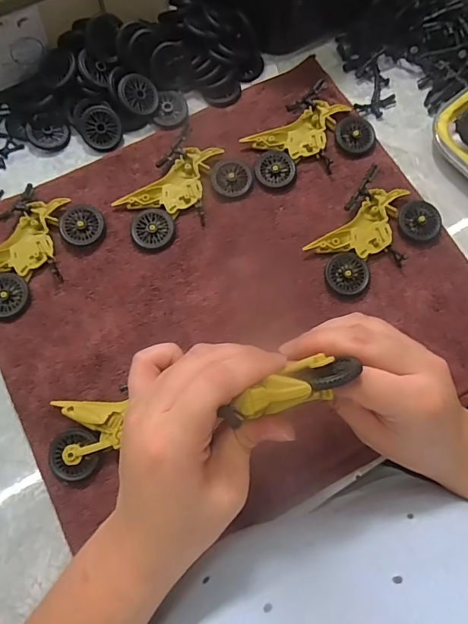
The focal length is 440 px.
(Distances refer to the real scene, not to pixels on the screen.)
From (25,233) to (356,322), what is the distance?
287 mm

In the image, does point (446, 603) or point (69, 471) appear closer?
point (446, 603)

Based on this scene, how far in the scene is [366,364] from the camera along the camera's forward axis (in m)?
0.231

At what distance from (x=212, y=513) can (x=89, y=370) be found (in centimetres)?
18.5

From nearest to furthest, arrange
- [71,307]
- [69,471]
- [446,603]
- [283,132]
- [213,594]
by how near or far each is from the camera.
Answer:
[446,603] → [213,594] → [69,471] → [71,307] → [283,132]

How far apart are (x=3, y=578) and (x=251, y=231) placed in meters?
0.325

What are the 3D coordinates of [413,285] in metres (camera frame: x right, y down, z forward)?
(0.155, -0.023, 0.380)

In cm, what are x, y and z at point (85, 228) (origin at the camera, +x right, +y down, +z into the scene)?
(-12.7, -7.2, 37.9)

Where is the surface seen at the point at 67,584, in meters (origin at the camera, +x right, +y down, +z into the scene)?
(-0.086, 0.141, 0.229)

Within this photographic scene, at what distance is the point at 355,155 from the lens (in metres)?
0.415

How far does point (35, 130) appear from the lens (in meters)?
0.412

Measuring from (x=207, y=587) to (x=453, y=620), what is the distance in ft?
0.419

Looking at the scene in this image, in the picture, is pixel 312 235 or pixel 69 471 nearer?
pixel 69 471

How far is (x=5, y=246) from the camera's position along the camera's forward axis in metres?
0.374

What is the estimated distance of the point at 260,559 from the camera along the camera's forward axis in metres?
0.256

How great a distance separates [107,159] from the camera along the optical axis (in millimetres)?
413

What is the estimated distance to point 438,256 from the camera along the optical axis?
388 millimetres

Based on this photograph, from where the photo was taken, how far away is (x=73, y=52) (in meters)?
0.394

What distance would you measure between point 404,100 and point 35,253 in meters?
0.380

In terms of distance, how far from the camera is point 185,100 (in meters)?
0.431

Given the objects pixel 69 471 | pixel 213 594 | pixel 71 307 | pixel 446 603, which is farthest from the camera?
pixel 71 307

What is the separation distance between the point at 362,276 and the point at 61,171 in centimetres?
29.0

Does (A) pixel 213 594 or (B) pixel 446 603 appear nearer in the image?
(B) pixel 446 603
